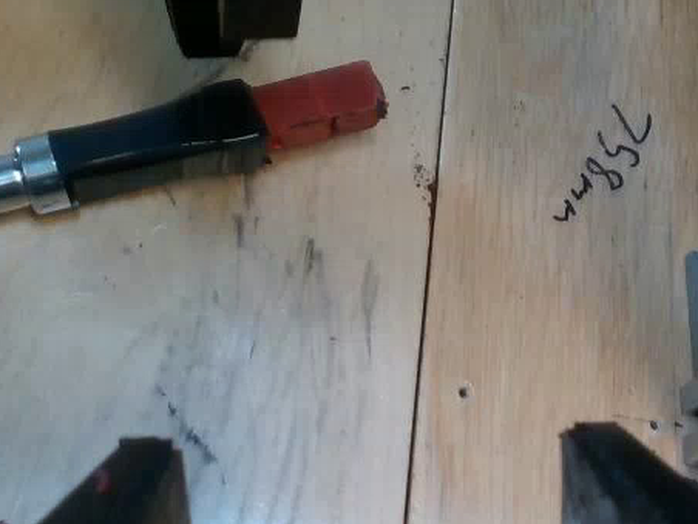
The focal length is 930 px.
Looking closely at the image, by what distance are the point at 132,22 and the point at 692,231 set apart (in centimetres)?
23.3

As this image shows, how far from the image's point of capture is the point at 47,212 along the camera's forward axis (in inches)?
12.72

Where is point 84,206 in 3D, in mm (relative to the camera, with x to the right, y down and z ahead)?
(-93, -19, 331)

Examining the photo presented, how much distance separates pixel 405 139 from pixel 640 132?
0.099 metres

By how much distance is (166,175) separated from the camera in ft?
1.081

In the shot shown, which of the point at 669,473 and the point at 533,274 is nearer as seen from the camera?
the point at 669,473

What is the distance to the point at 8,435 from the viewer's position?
0.291 m

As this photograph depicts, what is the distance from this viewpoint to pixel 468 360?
32.8 cm

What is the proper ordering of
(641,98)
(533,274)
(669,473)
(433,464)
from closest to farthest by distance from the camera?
(669,473) → (433,464) → (533,274) → (641,98)

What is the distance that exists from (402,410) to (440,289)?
49mm

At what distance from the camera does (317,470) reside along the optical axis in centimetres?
30.1

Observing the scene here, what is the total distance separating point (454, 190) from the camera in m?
0.359

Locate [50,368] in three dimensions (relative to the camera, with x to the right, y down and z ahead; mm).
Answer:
(-96, 34, 302)

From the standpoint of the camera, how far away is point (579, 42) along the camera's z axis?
1.327ft

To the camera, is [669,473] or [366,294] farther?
[366,294]

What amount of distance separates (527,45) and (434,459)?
0.613ft

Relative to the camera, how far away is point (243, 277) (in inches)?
12.94

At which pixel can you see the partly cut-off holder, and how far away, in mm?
[139, 152], 318 mm
